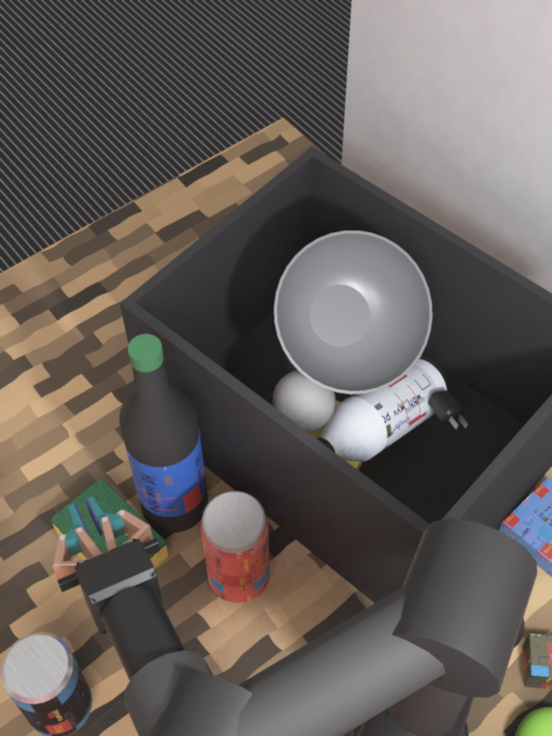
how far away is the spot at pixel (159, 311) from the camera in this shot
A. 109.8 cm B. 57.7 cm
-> A
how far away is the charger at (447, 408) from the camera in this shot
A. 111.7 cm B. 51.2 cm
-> A
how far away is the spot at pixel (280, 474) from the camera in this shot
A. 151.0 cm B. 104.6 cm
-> B
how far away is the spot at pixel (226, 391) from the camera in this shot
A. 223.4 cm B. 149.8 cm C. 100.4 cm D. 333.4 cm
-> C
